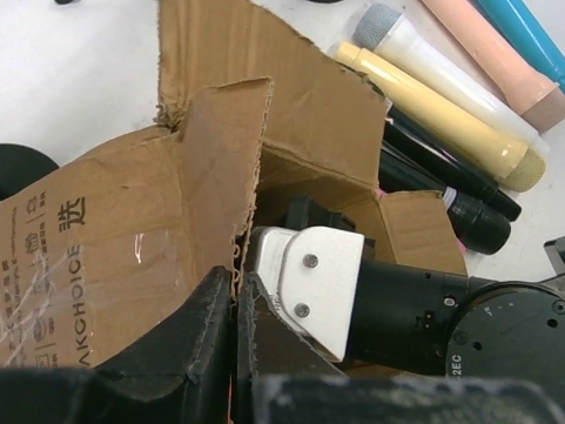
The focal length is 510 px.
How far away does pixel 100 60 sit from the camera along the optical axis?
470mm

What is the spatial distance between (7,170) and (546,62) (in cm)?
53.6

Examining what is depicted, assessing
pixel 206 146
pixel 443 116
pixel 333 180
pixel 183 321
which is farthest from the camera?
pixel 443 116

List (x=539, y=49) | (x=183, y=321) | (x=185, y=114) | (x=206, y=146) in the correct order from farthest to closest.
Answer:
(x=539, y=49)
(x=185, y=114)
(x=206, y=146)
(x=183, y=321)

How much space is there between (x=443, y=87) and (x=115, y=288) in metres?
0.435

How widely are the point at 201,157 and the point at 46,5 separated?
1.328 feet

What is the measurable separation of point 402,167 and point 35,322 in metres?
0.365

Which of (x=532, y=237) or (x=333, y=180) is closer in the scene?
(x=333, y=180)

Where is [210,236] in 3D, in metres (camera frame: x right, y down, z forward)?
(-0.022, 0.008, 0.154)

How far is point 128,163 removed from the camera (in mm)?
190

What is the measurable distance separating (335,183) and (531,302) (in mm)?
123

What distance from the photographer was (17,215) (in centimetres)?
21.2

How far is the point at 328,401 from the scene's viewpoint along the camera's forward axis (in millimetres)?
32

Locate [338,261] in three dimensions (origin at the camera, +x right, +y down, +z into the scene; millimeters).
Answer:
(23, 20, 208)

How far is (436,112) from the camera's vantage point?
503 millimetres

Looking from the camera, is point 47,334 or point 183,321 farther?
point 47,334

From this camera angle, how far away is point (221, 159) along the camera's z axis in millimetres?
156

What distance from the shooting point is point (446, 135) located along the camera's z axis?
1.659ft

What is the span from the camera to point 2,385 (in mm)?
31

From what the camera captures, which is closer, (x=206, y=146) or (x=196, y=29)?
(x=206, y=146)

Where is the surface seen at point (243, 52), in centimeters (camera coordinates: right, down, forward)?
(-1.7, -7.0, 22.5)

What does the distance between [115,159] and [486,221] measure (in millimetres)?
381

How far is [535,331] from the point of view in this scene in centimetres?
18.2
